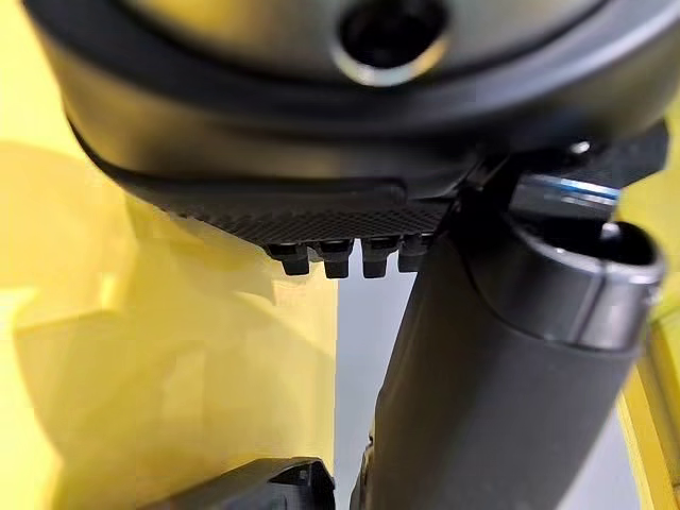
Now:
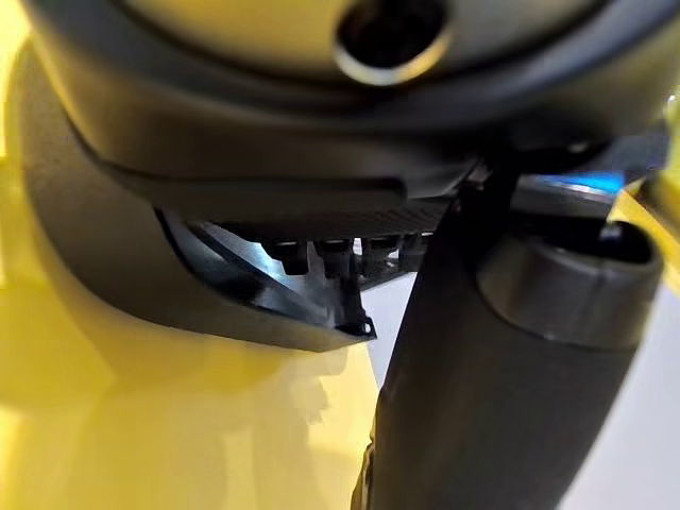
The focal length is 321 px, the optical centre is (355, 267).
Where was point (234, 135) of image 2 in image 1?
on the gripper
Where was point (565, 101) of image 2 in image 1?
on the gripper
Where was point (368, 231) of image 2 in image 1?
on the gripper
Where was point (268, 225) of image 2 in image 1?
on the gripper
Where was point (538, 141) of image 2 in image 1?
on the gripper
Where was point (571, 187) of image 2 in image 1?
moved
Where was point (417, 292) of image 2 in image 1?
on the gripper
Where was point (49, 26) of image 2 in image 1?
on the gripper
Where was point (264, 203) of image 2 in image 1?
on the gripper
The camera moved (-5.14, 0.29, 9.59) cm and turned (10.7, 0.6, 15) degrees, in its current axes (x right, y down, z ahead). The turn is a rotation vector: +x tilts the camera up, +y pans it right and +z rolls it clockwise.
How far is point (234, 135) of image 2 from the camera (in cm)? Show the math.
In image 1: it moves with the camera, so can't triangulate
Depth ≈ 4.9 cm
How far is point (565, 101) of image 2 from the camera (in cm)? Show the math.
In image 1: it moves with the camera, so can't triangulate
Depth ≈ 4.6 cm
